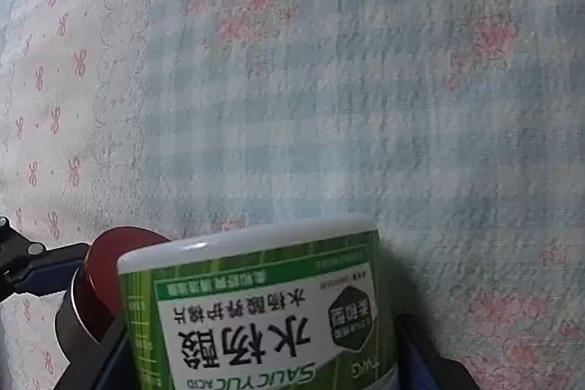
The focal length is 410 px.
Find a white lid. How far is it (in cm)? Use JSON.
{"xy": [264, 237], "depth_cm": 7.4}
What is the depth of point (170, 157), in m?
0.162
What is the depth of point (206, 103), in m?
0.152
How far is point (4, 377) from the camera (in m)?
0.276
